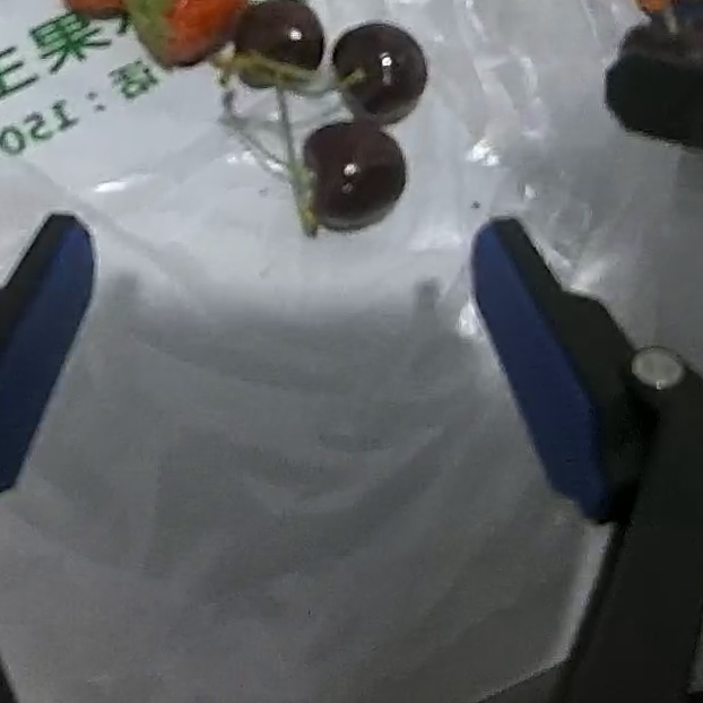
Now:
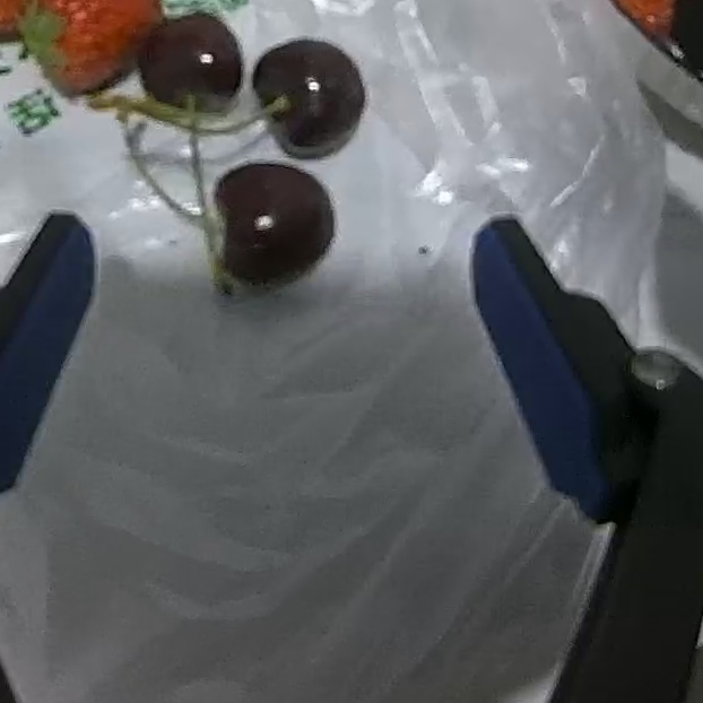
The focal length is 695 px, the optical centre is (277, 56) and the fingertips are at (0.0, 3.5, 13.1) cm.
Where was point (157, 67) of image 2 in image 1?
[250, 42]
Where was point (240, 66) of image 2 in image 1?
[322, 42]
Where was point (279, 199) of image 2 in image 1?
[364, 150]
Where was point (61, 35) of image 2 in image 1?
[170, 10]
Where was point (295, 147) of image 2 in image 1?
[368, 114]
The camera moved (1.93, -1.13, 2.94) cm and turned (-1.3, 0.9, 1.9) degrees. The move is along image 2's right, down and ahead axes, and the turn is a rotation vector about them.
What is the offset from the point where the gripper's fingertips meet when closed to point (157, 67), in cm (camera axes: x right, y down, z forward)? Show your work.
In image 1: (250, 42)
Lens distortion: small
Corrected for the turn = (250, 42) rotated by (1.3, -0.9, -1.9) degrees = (238, 27)
Shift in x = 238 - 157 = 81 px
Pixels from centre = 238 - 277 = -39 px
Depth = (focal length · move right - pixels from centre · move ahead) / shift = (695 · 1.93 - (-39) · 2.94) / 81 = (1341.35 - (-114.66)) / 81 = 1456.01 / 81 = 18.0 cm
Right of the camera = (x - centre x) · depth / focal length = (157 - 277) · 18.0 / 695 = -3.1 cm
Down from the camera = (y - centre y) · depth / focal length = (67 - 56) · 18.0 / 695 = 0.3 cm
Offset = (right, down, depth) - fingertips = (-3.1, 0.3, 18.0) - (0.0, 3.5, 13.1) = (-3.1, -3.2, 4.9) cm
Between the fingers? no
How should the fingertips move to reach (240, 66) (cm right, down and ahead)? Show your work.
In image 1: (322, 42)
Lens distortion: small
Corrected for the turn = (322, 42) rotated by (1.3, -0.9, -1.9) degrees = (310, 25)
Shift in x = 310 - 240 = 70 px
Pixels from centre = 310 - 277 = 33 px
Depth = (focal length · move right - pixels from centre · move ahead) / shift = (695 · 1.93 - 33 · 2.94) / 70 = (1341.35 - 97.02) / 70 = 1244.33 / 70 = 17.8 cm
Right of the camera = (x - centre x) · depth / focal length = (240 - 277) · 17.8 / 695 = -0.9 cm
Down from the camera = (y - centre y) · depth / focal length = (66 - 56) · 17.8 / 695 = 0.3 cm
Offset = (right, down, depth) - fingertips = (-0.9, 0.3, 17.8) - (0.0, 3.5, 13.1) = (-0.9, -3.2, 4.7) cm
Between the fingers? no
